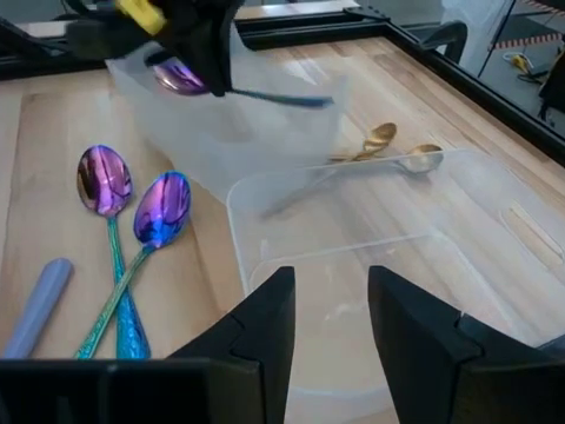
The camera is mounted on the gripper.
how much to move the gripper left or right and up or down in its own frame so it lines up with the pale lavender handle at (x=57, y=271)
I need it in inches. left: 7.3 in; down: 3.0 in
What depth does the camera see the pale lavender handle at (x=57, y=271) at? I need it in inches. 10.6 in
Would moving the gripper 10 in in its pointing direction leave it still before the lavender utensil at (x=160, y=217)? no
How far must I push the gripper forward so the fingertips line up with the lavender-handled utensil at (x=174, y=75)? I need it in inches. 10.9 in
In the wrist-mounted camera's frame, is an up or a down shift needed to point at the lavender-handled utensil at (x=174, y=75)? up
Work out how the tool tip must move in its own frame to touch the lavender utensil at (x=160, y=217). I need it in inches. left: 4.7 in; down: 1.9 in; forward: 7.0 in
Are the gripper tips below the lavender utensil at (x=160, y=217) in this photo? yes
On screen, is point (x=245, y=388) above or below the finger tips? below
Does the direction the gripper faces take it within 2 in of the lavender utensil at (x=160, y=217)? no
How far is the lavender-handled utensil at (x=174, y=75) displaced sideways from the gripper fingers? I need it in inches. left: 5.0 in
